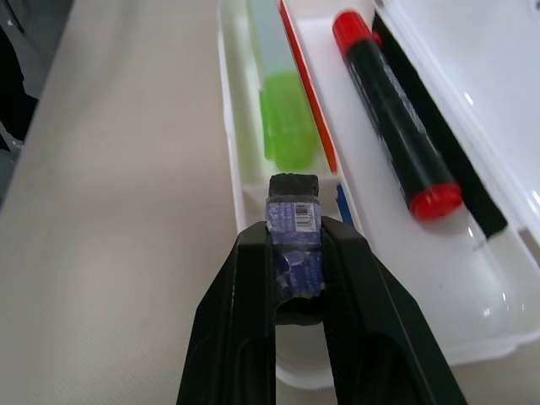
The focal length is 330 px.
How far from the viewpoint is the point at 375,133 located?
0.15m

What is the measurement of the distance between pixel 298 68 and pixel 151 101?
81mm

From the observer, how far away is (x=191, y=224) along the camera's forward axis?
0.461ft

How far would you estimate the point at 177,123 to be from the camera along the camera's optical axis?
17.1 cm

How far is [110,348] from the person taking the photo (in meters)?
0.12

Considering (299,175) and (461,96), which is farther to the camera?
(461,96)

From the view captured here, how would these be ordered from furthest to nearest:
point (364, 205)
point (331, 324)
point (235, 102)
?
point (235, 102) > point (364, 205) > point (331, 324)

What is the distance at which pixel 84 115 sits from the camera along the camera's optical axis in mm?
178

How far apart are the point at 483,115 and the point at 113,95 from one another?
0.18m

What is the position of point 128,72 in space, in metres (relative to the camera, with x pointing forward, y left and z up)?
(0.193, 0.080, 0.076)

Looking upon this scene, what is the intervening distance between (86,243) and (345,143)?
12.2 cm

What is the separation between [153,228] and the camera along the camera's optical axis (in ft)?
0.46

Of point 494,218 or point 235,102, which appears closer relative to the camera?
point 494,218

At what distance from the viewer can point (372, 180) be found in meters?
0.14

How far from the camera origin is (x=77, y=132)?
0.17 metres

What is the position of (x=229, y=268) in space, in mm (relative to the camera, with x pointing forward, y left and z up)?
(71, 8, -14)

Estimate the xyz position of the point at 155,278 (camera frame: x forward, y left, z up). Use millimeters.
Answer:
(129, 43, -30)

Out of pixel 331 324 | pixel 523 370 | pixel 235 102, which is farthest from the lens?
pixel 235 102

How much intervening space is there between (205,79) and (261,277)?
0.490 feet

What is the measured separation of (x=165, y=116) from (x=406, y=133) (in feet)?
0.39

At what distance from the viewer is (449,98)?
0.496ft

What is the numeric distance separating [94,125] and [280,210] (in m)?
0.13

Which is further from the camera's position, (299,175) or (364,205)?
(364,205)
